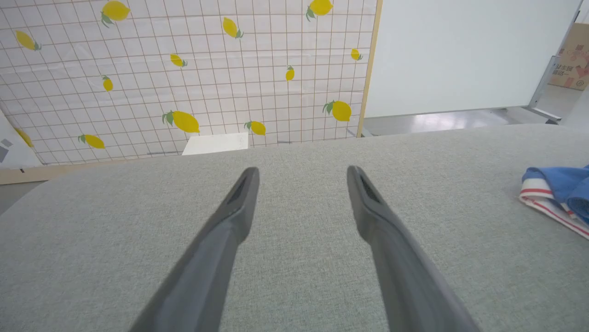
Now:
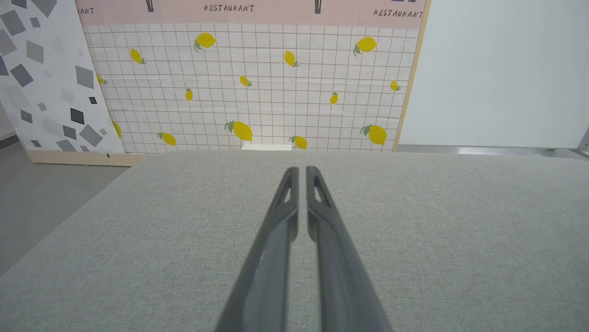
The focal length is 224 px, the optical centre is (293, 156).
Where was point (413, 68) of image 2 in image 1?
[374, 32]
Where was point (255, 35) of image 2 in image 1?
out of view
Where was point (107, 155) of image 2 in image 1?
[21, 170]
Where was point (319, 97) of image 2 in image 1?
[272, 74]
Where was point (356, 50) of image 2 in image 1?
[309, 14]
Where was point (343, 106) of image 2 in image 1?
[301, 82]
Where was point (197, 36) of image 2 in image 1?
[103, 6]
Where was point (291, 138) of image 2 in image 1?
[246, 124]
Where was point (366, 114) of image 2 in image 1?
[327, 89]
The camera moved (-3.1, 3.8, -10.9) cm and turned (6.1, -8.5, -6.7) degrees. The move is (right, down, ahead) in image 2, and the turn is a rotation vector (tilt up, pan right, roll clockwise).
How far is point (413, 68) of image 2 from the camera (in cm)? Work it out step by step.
In image 1: (374, 32)
Lens distortion: small
With the camera's turn undone = (374, 32) rotated by (-6.1, 8.5, 6.7) degrees = (422, 66)
Disparity in x = 422 − 413 = 9 px, too small to triangulate
Depth ≈ 84.5 cm
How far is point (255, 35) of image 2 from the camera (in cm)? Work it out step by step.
In image 1: out of view, so can't triangulate
Depth ≈ 80.2 cm
